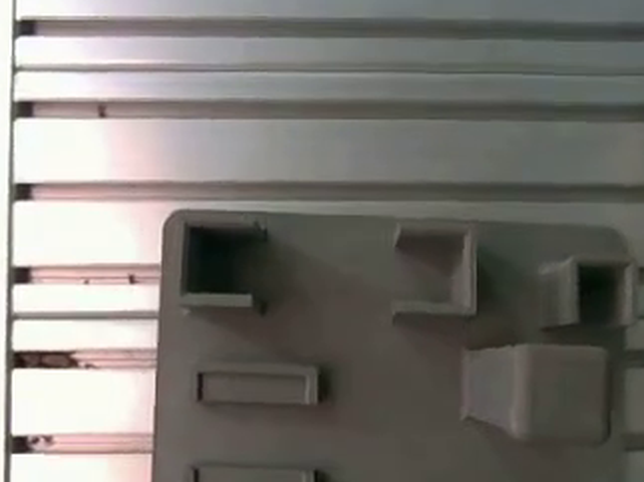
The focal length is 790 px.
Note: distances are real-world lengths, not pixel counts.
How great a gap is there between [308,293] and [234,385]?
0.054 metres

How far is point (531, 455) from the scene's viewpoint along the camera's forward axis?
35.4cm

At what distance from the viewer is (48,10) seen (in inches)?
15.57

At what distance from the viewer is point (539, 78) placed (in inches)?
15.15

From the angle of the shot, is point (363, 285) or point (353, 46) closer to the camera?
point (363, 285)

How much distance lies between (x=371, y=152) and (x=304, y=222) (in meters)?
0.047

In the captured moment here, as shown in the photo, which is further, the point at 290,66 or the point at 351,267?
the point at 290,66

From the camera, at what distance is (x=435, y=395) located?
35.7 cm

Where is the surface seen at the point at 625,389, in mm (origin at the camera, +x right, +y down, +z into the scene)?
(143, 70, 362)

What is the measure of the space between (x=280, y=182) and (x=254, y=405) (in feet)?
0.346

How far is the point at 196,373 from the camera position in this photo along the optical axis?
35.0 cm

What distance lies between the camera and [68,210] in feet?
1.254

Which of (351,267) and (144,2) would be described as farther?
(144,2)

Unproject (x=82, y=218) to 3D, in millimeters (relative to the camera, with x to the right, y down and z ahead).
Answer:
(-113, -10, 381)

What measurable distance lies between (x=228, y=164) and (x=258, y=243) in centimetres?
4.3

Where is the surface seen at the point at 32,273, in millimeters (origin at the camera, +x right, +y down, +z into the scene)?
(-138, 16, 384)

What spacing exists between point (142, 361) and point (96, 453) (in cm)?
4.8

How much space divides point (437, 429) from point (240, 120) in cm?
17.3

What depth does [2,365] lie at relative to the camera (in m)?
0.372

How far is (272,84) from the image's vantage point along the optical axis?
15.26 inches

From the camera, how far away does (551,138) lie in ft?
1.247
